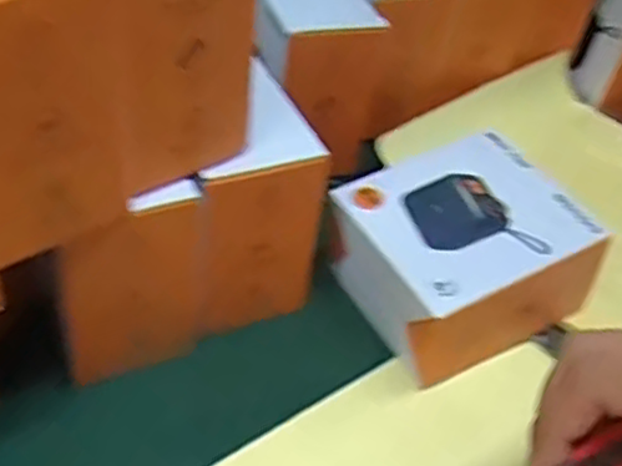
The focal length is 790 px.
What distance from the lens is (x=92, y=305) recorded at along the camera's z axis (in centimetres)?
34.6

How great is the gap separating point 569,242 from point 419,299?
0.291 feet

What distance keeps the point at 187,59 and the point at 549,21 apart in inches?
13.84

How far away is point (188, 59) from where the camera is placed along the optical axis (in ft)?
0.981

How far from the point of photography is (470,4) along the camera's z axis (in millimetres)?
496

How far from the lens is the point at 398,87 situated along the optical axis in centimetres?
51.2

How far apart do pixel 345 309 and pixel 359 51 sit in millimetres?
151

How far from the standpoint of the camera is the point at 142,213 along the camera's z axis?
1.071ft

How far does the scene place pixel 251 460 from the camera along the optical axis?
373 mm

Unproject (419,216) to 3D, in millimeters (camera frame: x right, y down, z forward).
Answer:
(57, -9, 414)

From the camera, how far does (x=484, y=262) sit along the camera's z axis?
0.396 meters

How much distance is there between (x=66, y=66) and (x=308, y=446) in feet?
0.716

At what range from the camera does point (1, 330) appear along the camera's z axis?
37.8 centimetres

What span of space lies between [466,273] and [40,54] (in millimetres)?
229

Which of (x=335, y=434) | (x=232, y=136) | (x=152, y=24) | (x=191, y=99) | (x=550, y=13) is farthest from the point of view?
(x=550, y=13)

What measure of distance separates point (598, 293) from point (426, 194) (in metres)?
0.128

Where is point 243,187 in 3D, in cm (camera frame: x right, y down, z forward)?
(-3.0, -2.0, 35.0)

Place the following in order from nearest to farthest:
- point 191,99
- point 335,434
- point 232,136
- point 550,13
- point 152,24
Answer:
1. point 152,24
2. point 191,99
3. point 232,136
4. point 335,434
5. point 550,13

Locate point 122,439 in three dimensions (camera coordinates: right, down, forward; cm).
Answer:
(-10.5, 11.5, 43.6)

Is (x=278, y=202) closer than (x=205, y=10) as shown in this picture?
No

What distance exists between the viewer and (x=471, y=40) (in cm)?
53.4

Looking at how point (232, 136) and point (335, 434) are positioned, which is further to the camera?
point (335, 434)

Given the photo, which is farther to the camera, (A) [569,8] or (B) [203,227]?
(A) [569,8]
